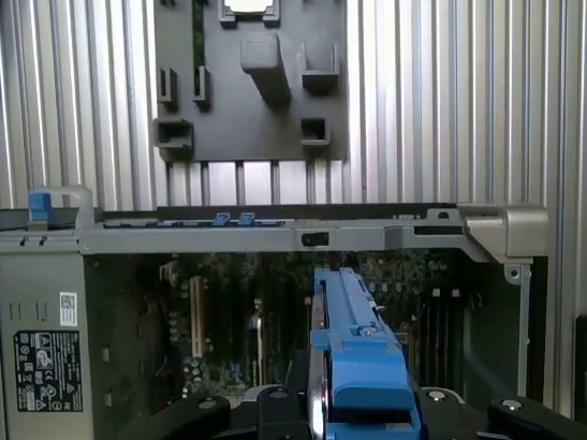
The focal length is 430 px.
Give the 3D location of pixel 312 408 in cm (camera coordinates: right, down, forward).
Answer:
(0.5, 5.0, 11.1)

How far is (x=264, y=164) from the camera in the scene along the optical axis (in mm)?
471

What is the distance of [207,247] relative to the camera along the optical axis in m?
0.31

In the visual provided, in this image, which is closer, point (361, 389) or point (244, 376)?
point (361, 389)

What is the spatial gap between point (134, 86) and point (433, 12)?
33.4 centimetres

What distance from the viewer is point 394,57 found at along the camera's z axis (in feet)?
1.52

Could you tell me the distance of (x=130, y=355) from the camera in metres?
0.39

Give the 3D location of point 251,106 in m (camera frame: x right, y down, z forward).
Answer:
(-0.045, -0.121, 0.465)

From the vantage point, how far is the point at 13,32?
48.2cm

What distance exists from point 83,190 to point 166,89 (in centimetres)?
15.6

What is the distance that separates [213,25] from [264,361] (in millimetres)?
366

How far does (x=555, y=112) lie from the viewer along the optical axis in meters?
0.46

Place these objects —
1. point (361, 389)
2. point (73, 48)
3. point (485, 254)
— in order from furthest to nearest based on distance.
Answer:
point (73, 48) > point (485, 254) > point (361, 389)

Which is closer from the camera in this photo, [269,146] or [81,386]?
[81,386]

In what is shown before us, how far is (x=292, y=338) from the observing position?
1.512 ft

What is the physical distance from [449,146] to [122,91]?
0.36 m

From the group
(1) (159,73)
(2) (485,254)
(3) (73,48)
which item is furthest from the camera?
(3) (73,48)

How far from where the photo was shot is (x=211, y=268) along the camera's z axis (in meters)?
0.47

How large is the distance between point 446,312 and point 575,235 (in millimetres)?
171

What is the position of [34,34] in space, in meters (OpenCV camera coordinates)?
(-0.282, -0.202, 0.481)

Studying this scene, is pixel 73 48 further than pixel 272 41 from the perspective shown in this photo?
Yes

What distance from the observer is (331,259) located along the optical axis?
1.484 ft

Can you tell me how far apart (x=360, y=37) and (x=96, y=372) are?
41.3cm
